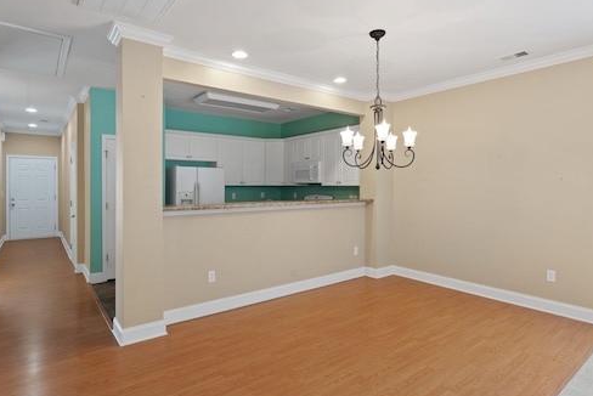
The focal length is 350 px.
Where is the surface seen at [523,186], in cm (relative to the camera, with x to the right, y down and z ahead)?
(259, -14, 402)

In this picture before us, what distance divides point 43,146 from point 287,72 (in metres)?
8.16

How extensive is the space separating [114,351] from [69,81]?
11.7 feet

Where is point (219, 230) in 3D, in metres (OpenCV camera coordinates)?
(-0.85, 0.35, 3.93)

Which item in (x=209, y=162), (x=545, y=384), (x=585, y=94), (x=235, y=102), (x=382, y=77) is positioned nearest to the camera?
(x=545, y=384)

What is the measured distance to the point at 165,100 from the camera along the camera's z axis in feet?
18.4

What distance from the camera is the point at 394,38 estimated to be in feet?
10.6

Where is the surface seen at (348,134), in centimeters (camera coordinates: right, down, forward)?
(47, -59, 323)

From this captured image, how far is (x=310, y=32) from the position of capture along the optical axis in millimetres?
3113

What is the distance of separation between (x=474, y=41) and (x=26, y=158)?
10.3m

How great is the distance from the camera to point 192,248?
3.75m

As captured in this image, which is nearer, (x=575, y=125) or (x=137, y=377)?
(x=137, y=377)

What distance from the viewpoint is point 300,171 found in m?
6.75

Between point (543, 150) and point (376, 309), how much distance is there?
2538mm

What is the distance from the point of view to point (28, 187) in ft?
29.7

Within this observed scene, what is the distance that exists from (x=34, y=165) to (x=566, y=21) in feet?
35.9

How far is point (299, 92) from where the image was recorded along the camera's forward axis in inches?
180

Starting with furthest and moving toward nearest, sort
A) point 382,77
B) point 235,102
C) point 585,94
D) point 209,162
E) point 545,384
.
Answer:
point 209,162 > point 235,102 > point 382,77 > point 585,94 > point 545,384

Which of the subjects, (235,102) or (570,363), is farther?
(235,102)

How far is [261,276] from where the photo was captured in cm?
430

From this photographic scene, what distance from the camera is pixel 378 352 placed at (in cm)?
298

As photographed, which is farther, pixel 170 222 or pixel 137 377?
pixel 170 222

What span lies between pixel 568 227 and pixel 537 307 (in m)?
0.95
